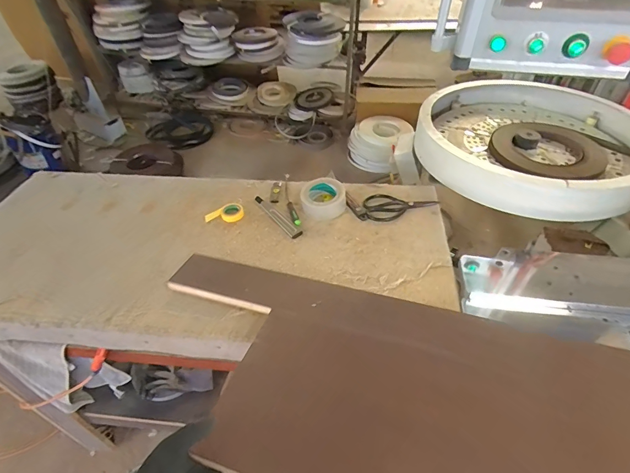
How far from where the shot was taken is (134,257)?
836 mm

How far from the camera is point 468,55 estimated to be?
0.781 meters

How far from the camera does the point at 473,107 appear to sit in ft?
4.398

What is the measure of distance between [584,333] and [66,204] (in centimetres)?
121.3

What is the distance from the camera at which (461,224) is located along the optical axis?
227.3 centimetres

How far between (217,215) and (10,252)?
1.554ft

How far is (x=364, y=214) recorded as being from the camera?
3.057ft

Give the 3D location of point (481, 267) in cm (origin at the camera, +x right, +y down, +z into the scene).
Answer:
(55.4, 10.3, 121.3)

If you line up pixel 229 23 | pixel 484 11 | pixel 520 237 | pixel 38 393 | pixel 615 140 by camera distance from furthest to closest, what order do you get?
pixel 229 23 → pixel 520 237 → pixel 615 140 → pixel 38 393 → pixel 484 11

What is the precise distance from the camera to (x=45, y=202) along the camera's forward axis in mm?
905

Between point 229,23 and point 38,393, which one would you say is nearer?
point 38,393

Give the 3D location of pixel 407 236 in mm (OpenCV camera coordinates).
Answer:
(223, -1, 883)

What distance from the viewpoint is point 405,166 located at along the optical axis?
1.238 m

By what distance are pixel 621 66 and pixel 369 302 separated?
2.261ft

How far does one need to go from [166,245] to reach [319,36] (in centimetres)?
216.7

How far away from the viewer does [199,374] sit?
1260 millimetres

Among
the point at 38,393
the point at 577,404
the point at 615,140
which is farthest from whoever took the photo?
the point at 615,140

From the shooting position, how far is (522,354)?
597 millimetres

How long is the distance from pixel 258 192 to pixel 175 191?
25.3 cm

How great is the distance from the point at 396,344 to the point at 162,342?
468 millimetres

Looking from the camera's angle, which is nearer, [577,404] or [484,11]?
[577,404]

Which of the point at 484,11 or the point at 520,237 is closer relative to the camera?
the point at 484,11

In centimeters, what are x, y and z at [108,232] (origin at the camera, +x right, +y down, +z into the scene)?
(-50.2, -1.0, 88.8)
